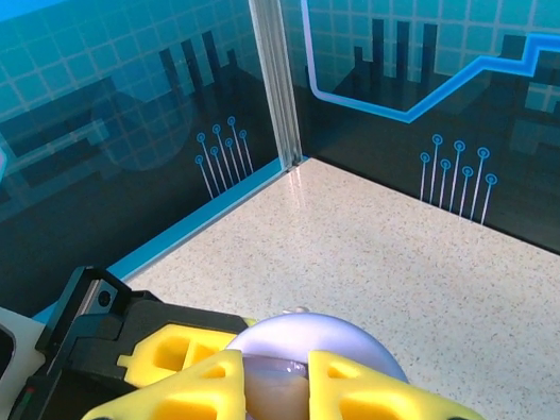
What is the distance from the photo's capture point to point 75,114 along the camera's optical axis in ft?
2.042

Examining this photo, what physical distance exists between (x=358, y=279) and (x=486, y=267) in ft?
0.600

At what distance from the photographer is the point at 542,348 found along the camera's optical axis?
0.497m

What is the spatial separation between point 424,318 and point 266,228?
313mm

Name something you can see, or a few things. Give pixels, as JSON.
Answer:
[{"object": "clear corner post", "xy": [270, 66]}]

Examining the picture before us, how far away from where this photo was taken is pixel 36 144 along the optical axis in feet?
1.965

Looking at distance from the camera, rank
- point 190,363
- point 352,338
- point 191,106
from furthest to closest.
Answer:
point 191,106
point 190,363
point 352,338

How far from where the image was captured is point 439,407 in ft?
0.214

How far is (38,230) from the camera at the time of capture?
64.5 centimetres

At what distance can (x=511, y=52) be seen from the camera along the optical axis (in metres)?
0.517

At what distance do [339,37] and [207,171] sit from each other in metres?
0.348

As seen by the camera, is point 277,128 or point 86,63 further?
point 277,128

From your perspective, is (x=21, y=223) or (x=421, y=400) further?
(x=21, y=223)

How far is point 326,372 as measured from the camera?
0.080 m

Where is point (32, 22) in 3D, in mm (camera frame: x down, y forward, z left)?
(-248, 544, 328)

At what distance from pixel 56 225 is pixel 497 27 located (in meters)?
0.692

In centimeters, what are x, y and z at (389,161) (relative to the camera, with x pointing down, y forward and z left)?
(-8.8, 75.6, -19.7)

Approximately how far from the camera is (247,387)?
3.20 inches
